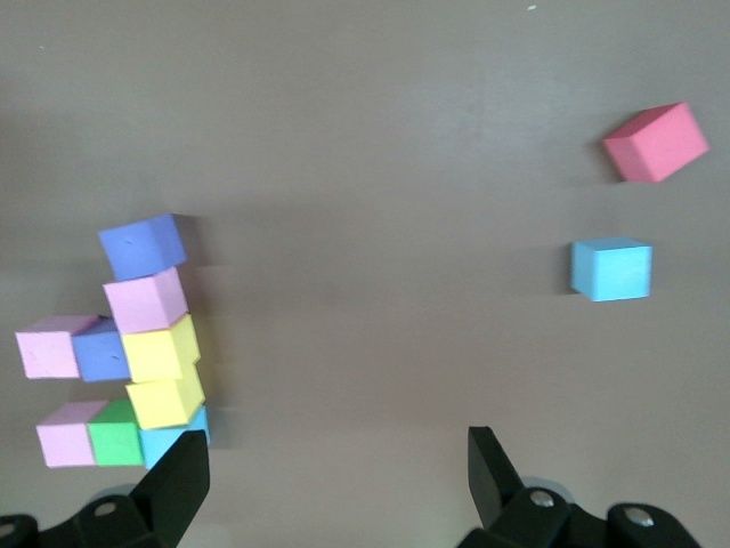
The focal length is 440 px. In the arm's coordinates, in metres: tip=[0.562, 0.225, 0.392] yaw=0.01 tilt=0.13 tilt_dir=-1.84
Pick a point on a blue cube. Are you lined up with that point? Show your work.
Blue cube: pixel (611, 267)
Going straight down, the gripper lands at: (367, 246)
Error right in the image ≈ 0.274 m
Error up in the image ≈ -0.014 m
Image right, in the arm's axes = (cos(yaw), sin(yaw)) = (cos(0.01), sin(0.01)) = (1.000, 0.010)
Image up, in the arm's axes = (-sin(yaw), cos(yaw)) = (-0.010, 1.000)
Move = error right × image right + error up × image up = 0.274 × (1.000, 0.010) + (-0.014) × (-0.010, 1.000) = (0.274, -0.011) m
Target = tip + move = (0.562, 0.225) + (0.274, -0.011) = (0.836, 0.214) m
Distance to move = √(0.274² + (-0.011)²) = 0.274 m
Lined up (within 0.02 m)? 0.274 ≥ 0.02, so no
